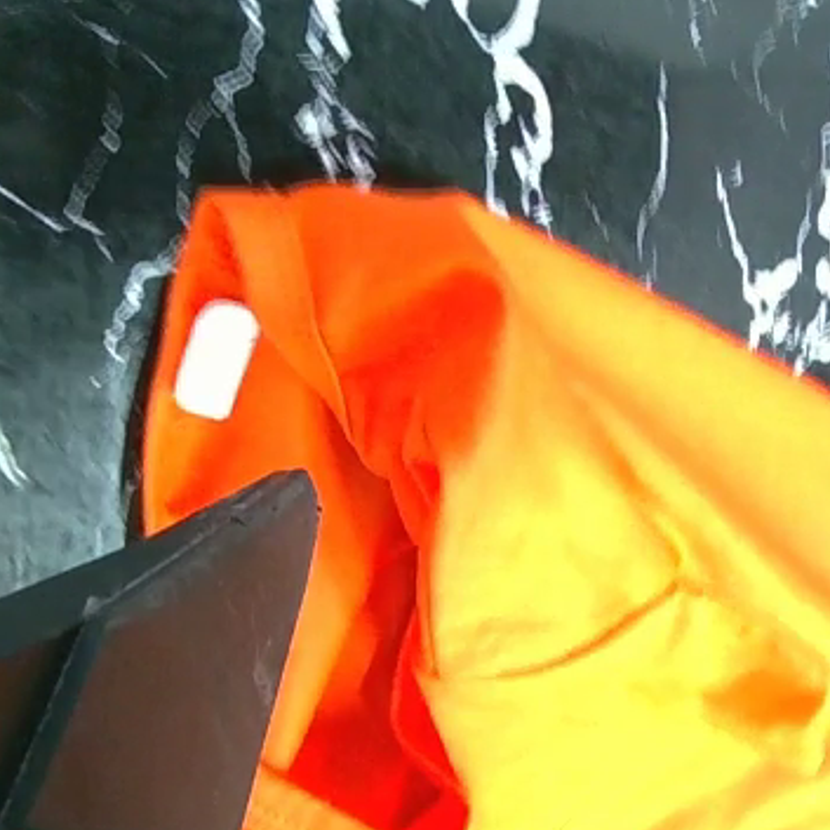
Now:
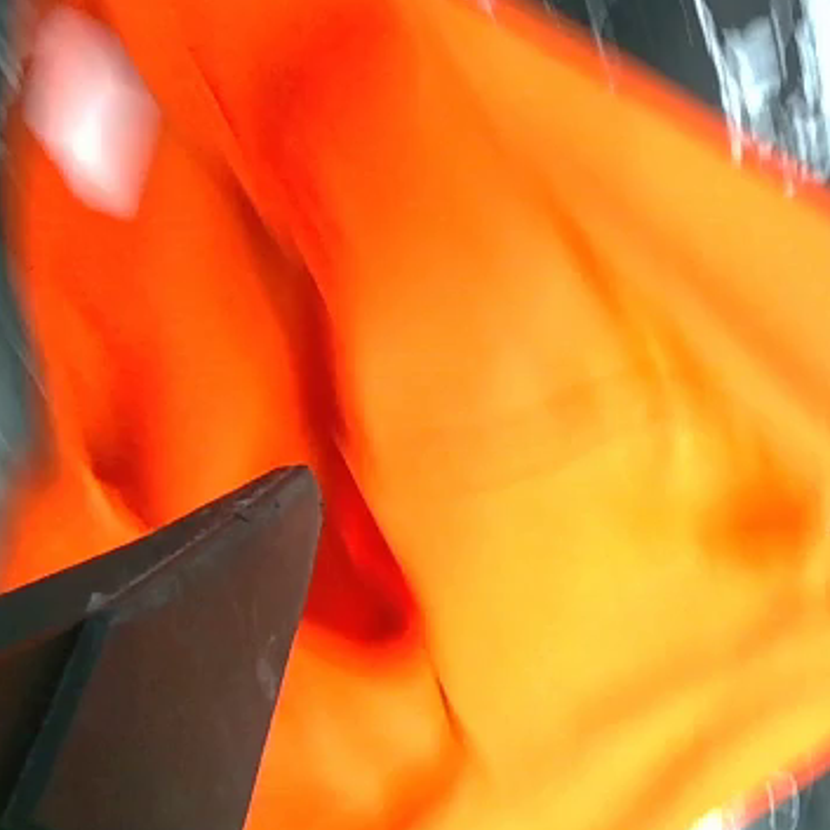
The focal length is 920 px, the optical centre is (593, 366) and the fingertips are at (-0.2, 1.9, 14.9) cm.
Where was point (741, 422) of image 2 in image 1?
[752, 615]
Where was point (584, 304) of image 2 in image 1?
[619, 505]
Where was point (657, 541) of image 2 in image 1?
[672, 730]
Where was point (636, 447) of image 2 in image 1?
[659, 643]
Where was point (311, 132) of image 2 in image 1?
[398, 356]
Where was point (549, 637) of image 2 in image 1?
[568, 811]
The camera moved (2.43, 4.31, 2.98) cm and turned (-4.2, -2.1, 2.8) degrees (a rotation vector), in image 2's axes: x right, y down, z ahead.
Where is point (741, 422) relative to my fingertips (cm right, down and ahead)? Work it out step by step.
Match in image 1: (752, 615)
Lens distortion: small
With the camera's turn undone = (752, 615) rotated by (4.2, 2.1, -2.8) degrees = (794, 537)
Disparity in y = 537 - 422 = 115 px
Pixels from centre = 537 - 366 = 171 px
Depth = (focal length * move down - pixels from centre * move ahead) / disparity = (920 * 4.31 - 171 * 2.98) / 115 = (3965.2 - 509.58) / 115 = 3455.62 / 115 = 30.0 cm
Right of the camera = (x - centre x) * depth / focal length = (741 - 593) * 30.0 / 920 = 4.8 cm
Down from the camera = (y - centre y) * depth / focal length = (422 - 366) * 30.0 / 920 = 1.8 cm
Offset = (right, down, depth) - fingertips = (4.8, 1.8, 30.0) - (-0.2, 1.9, 14.9) = (5.0, -0.1, 15.1) cm
Between the fingers? no
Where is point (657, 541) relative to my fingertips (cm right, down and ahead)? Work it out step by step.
Match in image 1: (672, 730)
Lens distortion: small
With the camera's turn undone = (672, 730) rotated by (4.2, 2.1, -2.8) degrees = (719, 650)
Disparity in y = 650 - 541 = 109 px
Pixels from centre = 650 - 366 = 284 px
Depth = (focal length * move down - pixels from centre * move ahead) / disparity = (920 * 4.31 - 284 * 2.98) / 109 = (3965.2 - 846.32) / 109 = 3118.88 / 109 = 28.6 cm
Right of the camera = (x - centre x) * depth / focal length = (657 - 593) * 28.6 / 920 = 2.0 cm
Down from the camera = (y - centre y) * depth / focal length = (541 - 366) * 28.6 / 920 = 5.4 cm
Offset = (right, down, depth) - fingertips = (2.0, 5.4, 28.6) - (-0.2, 1.9, 14.9) = (2.2, 3.5, 13.7) cm
Between the fingers? no
